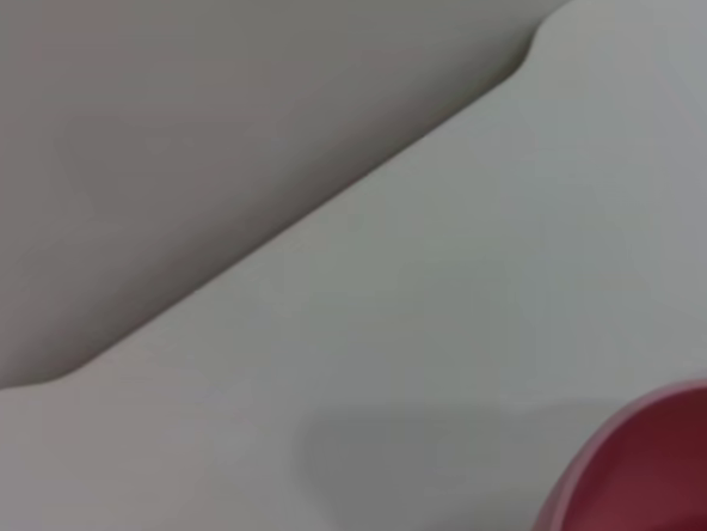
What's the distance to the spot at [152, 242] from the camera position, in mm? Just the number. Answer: 379
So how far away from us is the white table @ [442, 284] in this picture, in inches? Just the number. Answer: 14.3
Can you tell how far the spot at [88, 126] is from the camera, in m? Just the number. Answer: 0.308
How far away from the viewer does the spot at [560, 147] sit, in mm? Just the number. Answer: 405
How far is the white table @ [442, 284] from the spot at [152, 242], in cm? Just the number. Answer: 15.2
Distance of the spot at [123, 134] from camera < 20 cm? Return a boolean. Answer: false
